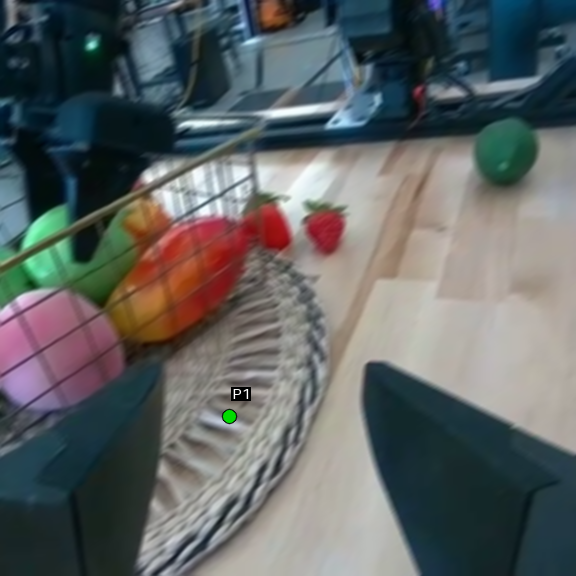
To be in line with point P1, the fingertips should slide 0.4 centimetres left.
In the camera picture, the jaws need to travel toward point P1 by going down.
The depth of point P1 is 29.2 centimetres.
